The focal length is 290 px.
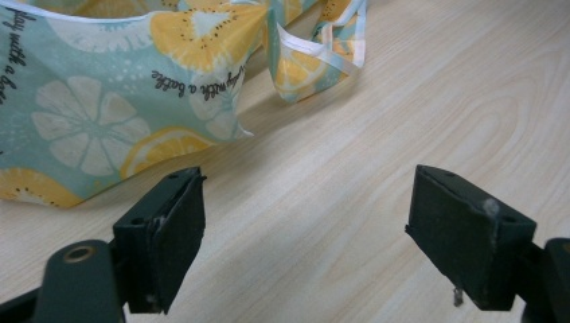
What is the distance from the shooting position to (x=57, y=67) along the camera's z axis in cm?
10.8

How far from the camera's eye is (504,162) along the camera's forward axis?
0.167 metres

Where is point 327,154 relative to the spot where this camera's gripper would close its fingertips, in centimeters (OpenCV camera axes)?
(1.4, -1.2, 4.8)

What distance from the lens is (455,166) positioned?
0.535ft

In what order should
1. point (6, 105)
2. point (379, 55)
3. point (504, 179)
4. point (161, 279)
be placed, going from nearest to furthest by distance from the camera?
point (161, 279) < point (6, 105) < point (504, 179) < point (379, 55)

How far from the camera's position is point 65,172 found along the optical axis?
12.5 centimetres

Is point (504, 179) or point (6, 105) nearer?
point (6, 105)

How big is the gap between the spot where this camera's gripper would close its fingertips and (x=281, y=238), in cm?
3.8

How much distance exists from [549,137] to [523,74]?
0.185 ft

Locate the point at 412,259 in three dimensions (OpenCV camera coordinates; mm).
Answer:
(59, 45, 135)

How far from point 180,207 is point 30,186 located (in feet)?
0.314

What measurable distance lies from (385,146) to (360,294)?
0.082 metres

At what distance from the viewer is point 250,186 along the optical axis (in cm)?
14.9

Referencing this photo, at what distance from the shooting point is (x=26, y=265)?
123mm

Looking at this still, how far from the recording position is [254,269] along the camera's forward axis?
0.421ft

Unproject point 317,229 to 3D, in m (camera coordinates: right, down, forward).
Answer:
(0.016, 0.032, 0.139)

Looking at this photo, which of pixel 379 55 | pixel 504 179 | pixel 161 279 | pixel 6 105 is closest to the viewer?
pixel 161 279

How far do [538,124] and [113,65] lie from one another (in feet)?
0.780

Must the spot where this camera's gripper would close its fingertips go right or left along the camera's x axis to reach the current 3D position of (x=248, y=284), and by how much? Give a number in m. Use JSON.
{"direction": "left", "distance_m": 0.025}

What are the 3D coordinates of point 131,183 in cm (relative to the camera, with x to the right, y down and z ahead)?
(-7.7, 1.1, 14.5)

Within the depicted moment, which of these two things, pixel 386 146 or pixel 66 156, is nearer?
pixel 66 156

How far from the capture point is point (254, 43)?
125 mm

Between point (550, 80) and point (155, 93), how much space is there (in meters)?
0.259

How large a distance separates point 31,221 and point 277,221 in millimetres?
112

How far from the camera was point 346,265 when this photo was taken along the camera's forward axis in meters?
0.132

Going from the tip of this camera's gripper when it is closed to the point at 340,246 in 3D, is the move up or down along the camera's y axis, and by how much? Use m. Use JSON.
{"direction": "down", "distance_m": 0.032}
